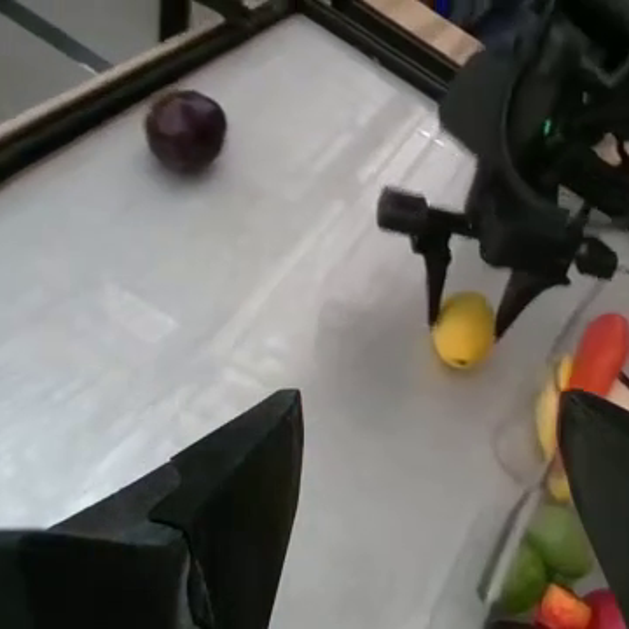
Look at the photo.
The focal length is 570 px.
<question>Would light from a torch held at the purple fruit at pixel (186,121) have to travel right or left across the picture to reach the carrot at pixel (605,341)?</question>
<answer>Right</answer>
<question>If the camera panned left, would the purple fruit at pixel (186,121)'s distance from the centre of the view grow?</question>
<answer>No</answer>
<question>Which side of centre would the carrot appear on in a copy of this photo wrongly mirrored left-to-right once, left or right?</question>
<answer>Left</answer>
